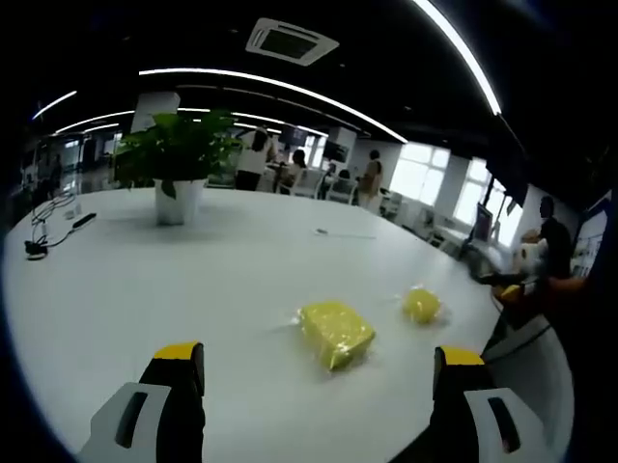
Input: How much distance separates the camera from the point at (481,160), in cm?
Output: Depth: 333.9 centimetres.
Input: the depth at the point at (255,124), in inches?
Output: About 211.1 inches from the camera.
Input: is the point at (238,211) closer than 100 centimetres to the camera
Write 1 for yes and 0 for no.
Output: 1
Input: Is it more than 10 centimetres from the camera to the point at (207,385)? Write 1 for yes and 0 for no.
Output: 1
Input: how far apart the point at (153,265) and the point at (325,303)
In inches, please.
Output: My estimate is 12.8 inches.
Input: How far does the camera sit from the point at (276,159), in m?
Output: About 3.314 metres from the camera.
